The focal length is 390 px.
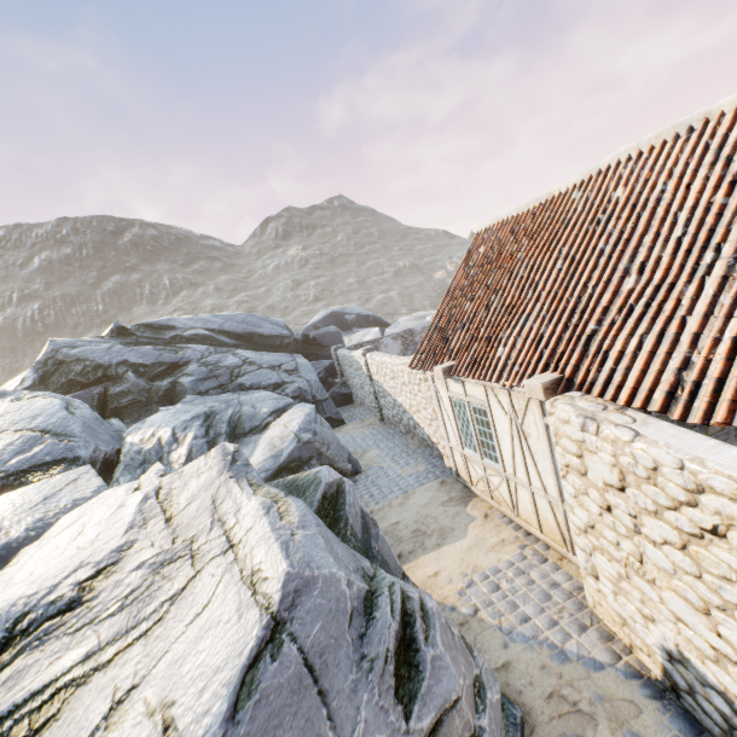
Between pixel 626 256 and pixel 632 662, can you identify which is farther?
pixel 626 256

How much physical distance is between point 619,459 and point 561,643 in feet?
9.38

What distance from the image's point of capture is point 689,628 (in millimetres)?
3506

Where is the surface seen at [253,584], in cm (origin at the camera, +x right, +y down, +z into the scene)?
(-91, 171, 303)

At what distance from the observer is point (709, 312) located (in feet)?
12.8

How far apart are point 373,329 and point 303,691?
2579cm

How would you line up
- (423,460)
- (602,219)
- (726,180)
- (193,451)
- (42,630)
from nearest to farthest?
(42,630) → (726,180) → (602,219) → (193,451) → (423,460)

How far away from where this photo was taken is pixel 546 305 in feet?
20.7

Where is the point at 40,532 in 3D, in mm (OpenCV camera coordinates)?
(-4769, 2387, 5604)

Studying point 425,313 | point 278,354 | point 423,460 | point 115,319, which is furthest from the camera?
point 115,319

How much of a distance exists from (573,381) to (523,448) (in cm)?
186

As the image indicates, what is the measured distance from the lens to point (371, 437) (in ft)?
48.6

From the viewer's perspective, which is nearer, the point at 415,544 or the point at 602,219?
the point at 602,219

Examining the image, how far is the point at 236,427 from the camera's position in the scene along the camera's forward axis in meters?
12.1

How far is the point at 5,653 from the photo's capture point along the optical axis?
10.6ft

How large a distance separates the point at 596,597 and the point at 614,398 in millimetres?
2766

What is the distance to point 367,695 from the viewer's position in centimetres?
257

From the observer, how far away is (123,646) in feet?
9.90

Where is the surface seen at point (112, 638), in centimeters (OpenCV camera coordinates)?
(-207, 219, 310)

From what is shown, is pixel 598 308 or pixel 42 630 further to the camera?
pixel 598 308

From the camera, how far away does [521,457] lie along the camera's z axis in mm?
6587

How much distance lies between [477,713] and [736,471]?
2.78m

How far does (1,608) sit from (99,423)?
927cm
